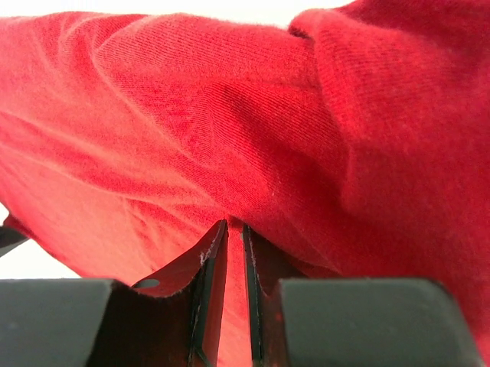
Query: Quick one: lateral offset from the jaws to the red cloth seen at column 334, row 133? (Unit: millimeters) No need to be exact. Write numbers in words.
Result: thirty-one millimetres right
